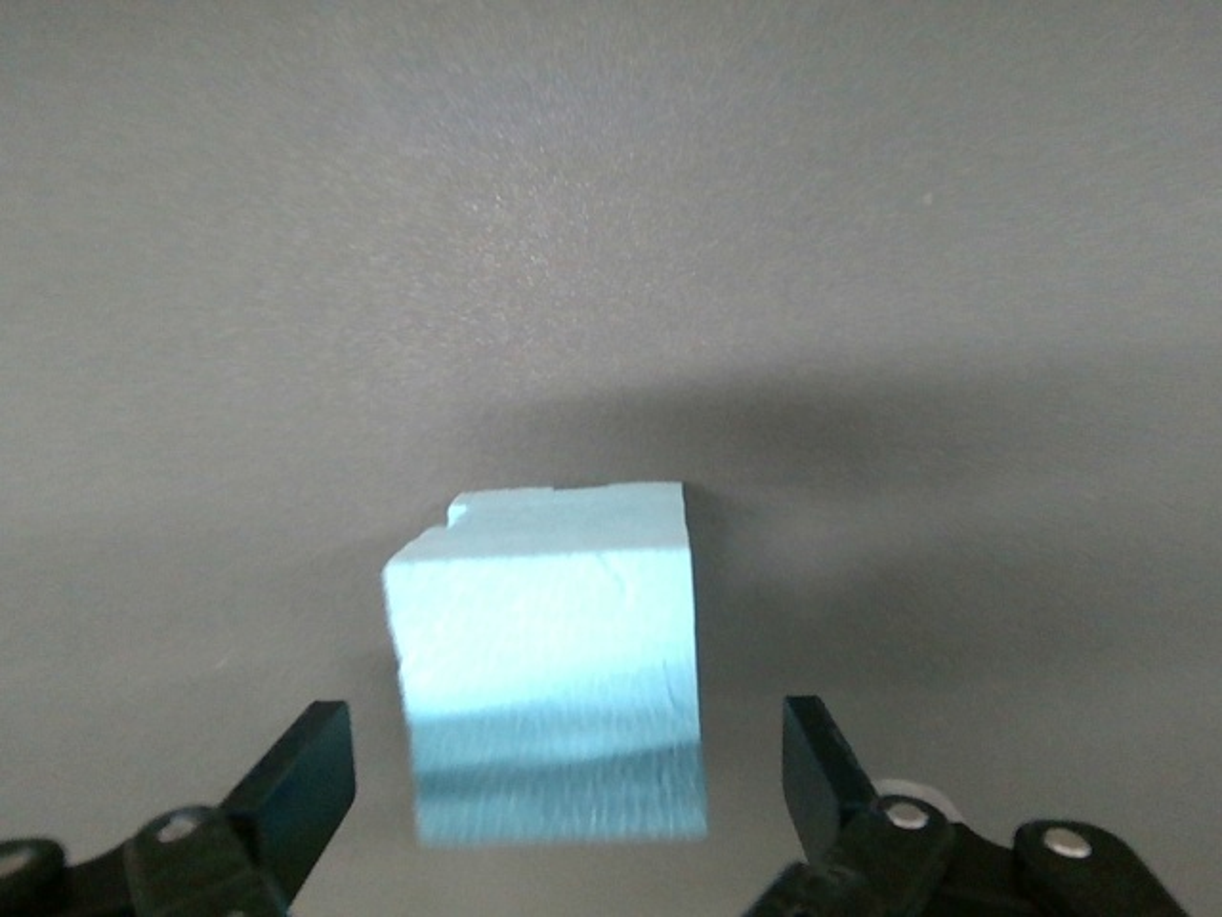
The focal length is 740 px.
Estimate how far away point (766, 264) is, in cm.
18.4
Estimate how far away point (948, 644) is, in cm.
19.9
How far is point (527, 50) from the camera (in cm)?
17.8
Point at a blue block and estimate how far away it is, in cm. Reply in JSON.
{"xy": [541, 612], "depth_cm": 13.6}
